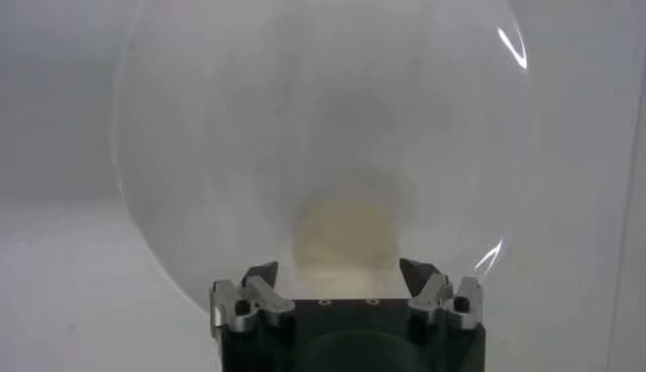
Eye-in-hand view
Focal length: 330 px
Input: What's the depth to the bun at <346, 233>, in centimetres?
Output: 26.1 cm
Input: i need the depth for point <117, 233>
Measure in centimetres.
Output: 21.9 cm
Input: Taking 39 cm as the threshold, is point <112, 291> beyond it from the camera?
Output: no
